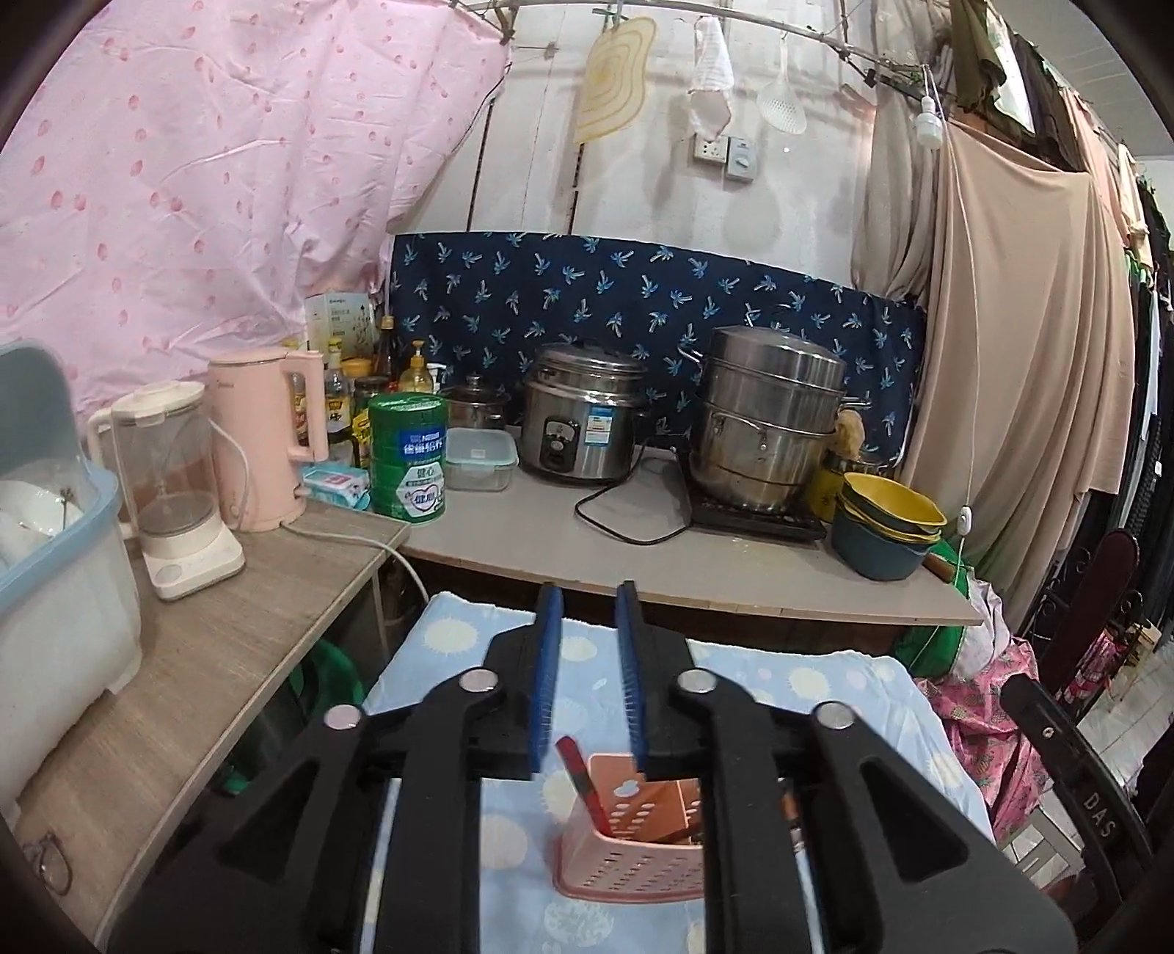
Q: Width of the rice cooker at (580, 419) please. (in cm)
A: 22.4 centimetres.
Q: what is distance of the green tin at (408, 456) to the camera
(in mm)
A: 622 millimetres.
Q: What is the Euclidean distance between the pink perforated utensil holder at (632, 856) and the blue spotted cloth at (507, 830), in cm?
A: 14.7 centimetres.
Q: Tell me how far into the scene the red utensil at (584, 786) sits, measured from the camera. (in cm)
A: 16.1 centimetres.
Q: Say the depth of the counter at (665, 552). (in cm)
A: 71.0 centimetres.
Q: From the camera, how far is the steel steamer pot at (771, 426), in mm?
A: 721 millimetres.
